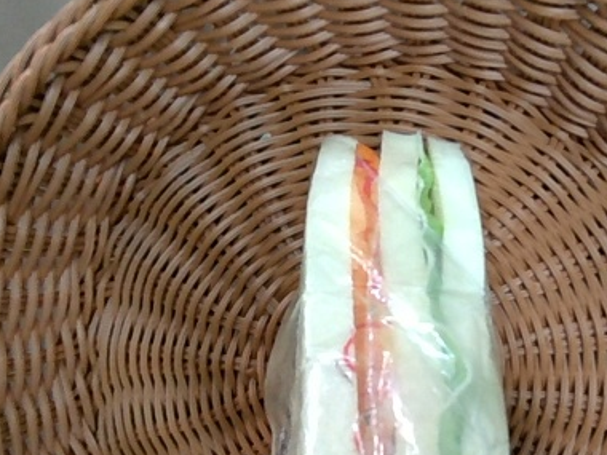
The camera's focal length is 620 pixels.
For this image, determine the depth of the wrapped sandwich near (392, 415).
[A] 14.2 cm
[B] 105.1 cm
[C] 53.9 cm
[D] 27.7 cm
A
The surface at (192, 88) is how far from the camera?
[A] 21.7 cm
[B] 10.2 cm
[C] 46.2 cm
A
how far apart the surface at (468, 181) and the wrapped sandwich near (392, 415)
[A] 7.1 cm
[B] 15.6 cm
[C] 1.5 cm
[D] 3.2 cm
A
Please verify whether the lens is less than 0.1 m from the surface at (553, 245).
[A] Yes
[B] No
B
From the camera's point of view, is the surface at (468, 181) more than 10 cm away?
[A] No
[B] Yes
B
